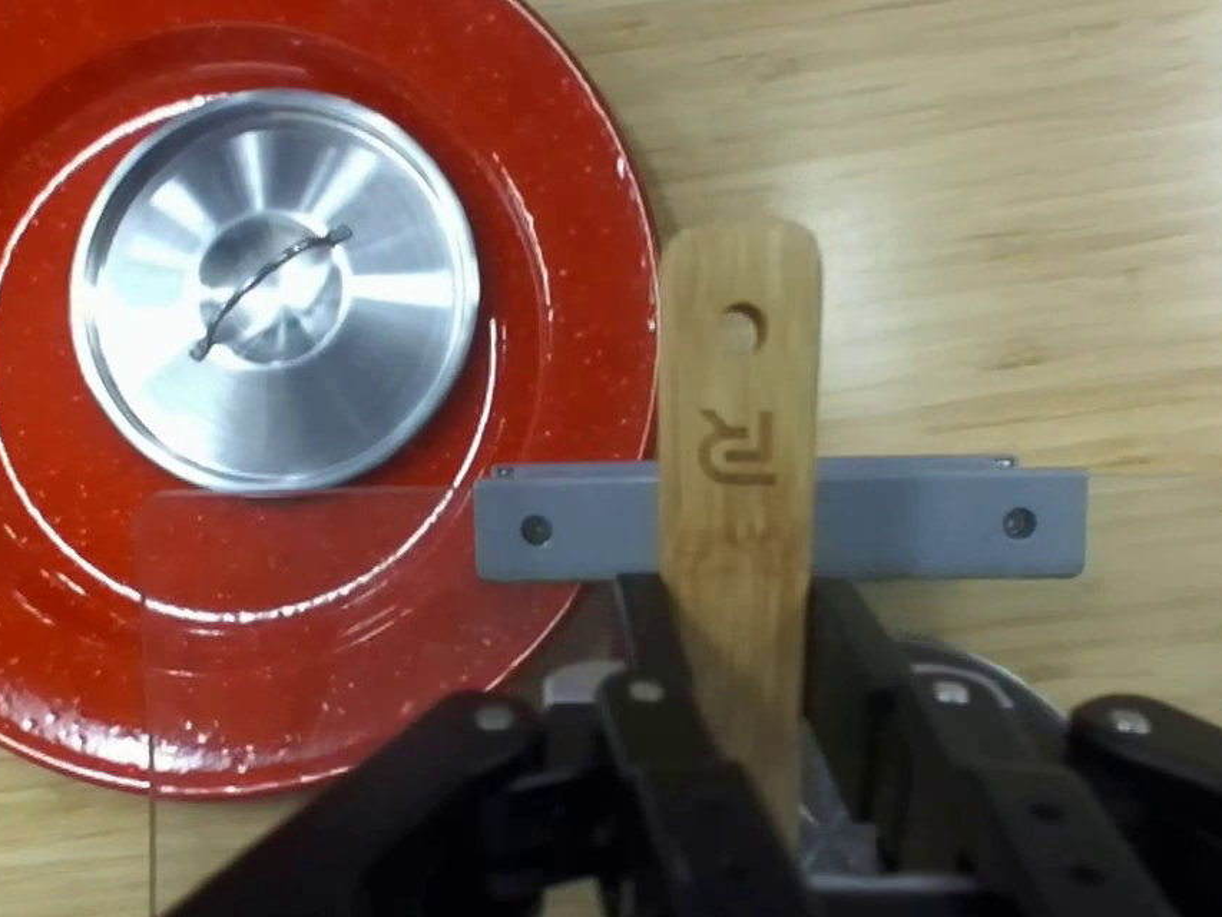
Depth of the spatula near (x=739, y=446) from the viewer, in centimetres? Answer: 15.9 cm
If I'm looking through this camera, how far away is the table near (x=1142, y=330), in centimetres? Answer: 29.3 cm
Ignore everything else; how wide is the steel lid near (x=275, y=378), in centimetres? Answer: 12.0 cm
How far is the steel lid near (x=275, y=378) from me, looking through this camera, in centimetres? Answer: 30.5 cm
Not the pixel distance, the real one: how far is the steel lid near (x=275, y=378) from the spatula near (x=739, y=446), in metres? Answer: 0.184 m
